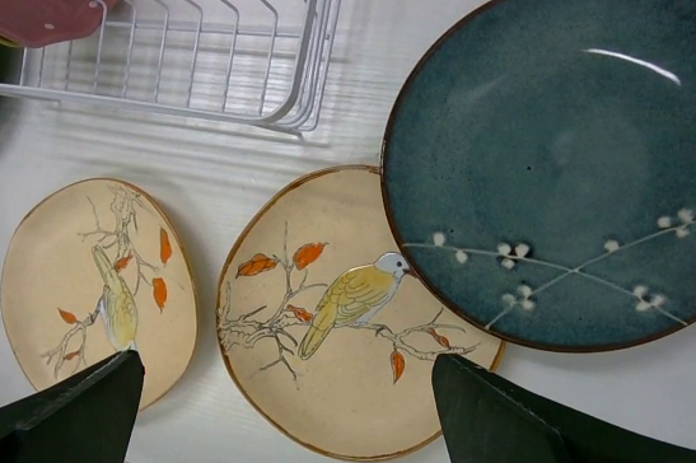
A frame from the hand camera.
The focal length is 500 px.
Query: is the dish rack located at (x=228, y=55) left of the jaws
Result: yes
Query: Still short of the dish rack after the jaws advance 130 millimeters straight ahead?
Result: yes
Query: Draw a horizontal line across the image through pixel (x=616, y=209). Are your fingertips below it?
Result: yes
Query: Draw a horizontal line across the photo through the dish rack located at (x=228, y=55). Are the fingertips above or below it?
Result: below
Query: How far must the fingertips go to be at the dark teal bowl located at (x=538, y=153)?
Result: 238 millimeters
